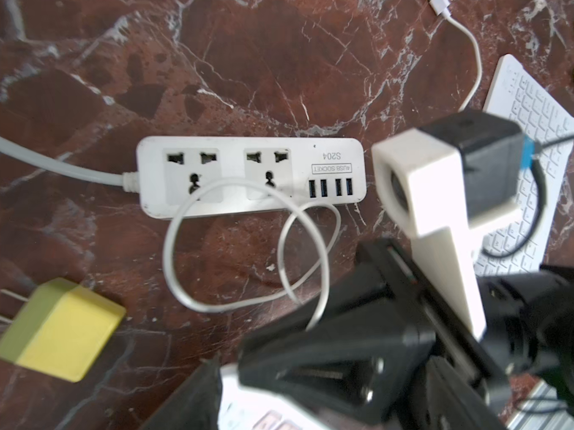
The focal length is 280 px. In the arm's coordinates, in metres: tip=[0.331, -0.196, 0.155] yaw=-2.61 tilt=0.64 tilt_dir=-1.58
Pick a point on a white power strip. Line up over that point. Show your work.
White power strip: at (315, 169)
Going straight down, the gripper lands at: (294, 336)
Gap right in the image: about 0.037 m
Gap up in the image: about 0.090 m
Image right, in the arm's axes = (cos(yaw), sin(yaw)) = (cos(-2.61), sin(-2.61)) = (-0.862, -0.507)
Image up, in the arm's axes = (-sin(yaw), cos(yaw)) = (0.507, -0.862)
Move = gap right * image right + gap up * image up = 0.037 * (-0.862, -0.507) + 0.090 * (0.507, -0.862) = (0.014, -0.096) m
Goal = tip + move = (0.331, -0.196) + (0.014, -0.096) = (0.345, -0.292) m
Length of the move = sqrt(0.014^2 + (-0.096)^2) = 0.097 m
Lined up already (within 0.02 m)? 0.097 >= 0.02, so no
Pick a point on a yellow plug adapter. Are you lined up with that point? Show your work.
Yellow plug adapter: at (56, 336)
Going straight down, the gripper lands at: (294, 336)
Gap right in the image: about -0.117 m
Gap up in the image: about -0.010 m
Image right, in the arm's axes = (cos(yaw), sin(yaw)) = (cos(-2.61), sin(-2.61)) = (-0.862, -0.507)
Image up, in the arm's axes = (-sin(yaw), cos(yaw)) = (0.507, -0.862)
Move = gap right * image right + gap up * image up = -0.117 * (-0.862, -0.507) + (-0.010) * (0.507, -0.862) = (0.096, 0.068) m
Goal = tip + move = (0.331, -0.196) + (0.096, 0.068) = (0.427, -0.128) m
Length of the move = sqrt(0.096^2 + 0.068^2) = 0.118 m
Lined up (within 0.02 m)? 0.118 >= 0.02, so no
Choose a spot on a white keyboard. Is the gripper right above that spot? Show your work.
White keyboard: at (518, 100)
Going straight down, the gripper lands at: (294, 336)
Gap right in the image: about 0.302 m
Gap up in the image: about 0.191 m
Image right, in the arm's axes = (cos(yaw), sin(yaw)) = (cos(-2.61), sin(-2.61)) = (-0.862, -0.507)
Image up, in the arm's axes = (-sin(yaw), cos(yaw)) = (0.507, -0.862)
Move = gap right * image right + gap up * image up = 0.302 * (-0.862, -0.507) + 0.191 * (0.507, -0.862) = (-0.163, -0.318) m
Goal = tip + move = (0.331, -0.196) + (-0.163, -0.318) = (0.168, -0.514) m
Length of the move = sqrt((-0.163)^2 + (-0.318)^2) = 0.357 m
Lined up (within 0.02 m)? 0.357 >= 0.02, so no
